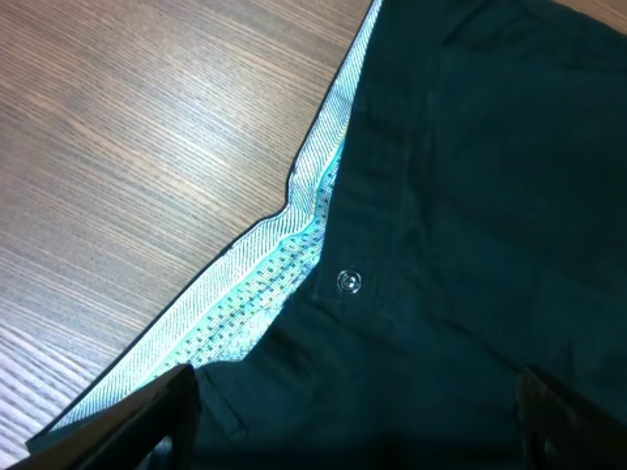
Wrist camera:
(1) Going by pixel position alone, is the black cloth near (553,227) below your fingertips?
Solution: No.
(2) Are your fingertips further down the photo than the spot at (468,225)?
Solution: Yes.
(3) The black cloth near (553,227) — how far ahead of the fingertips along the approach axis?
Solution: 19.3 centimetres from the fingertips.
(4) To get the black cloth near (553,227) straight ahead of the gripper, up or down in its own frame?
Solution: It's down.
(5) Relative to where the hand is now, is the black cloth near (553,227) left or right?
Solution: right
